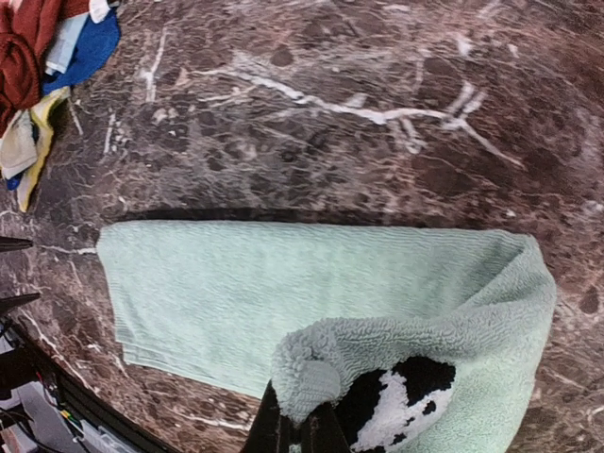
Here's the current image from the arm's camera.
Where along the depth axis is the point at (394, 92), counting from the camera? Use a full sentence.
The distance from the camera to the point at (394, 92) is 169 millimetres.

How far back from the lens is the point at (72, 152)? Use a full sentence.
From the lens, the point at (72, 152) is about 290 millimetres away.

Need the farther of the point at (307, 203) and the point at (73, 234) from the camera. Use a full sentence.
Of the point at (307, 203) and the point at (73, 234), the camera is farther from the point at (73, 234).

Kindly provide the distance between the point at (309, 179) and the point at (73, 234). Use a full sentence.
A straight line from the point at (309, 179) to the point at (73, 234) would be 275 millimetres long.

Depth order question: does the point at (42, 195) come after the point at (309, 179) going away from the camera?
yes

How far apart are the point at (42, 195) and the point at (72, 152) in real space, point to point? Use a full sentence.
The point at (42, 195) and the point at (72, 152) sit about 95 millimetres from each other.

